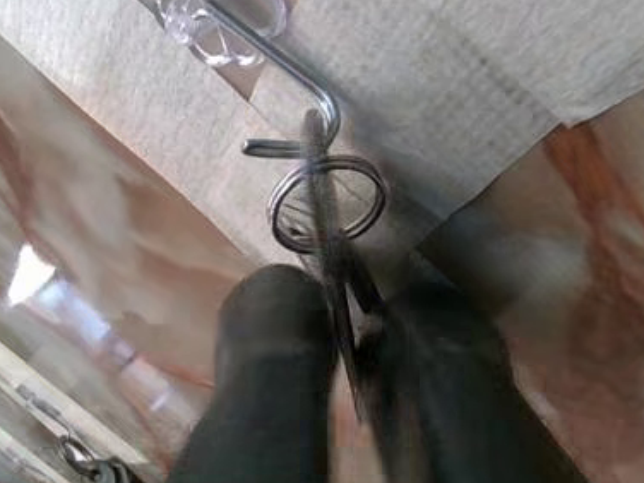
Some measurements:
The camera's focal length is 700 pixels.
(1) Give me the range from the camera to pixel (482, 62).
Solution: 7.7 cm
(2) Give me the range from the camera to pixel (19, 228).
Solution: 18.8 cm
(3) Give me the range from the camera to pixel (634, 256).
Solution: 8.5 cm
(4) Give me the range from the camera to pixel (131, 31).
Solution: 10.3 cm
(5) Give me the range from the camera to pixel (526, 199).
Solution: 8.7 cm
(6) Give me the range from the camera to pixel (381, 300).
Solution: 10.7 cm
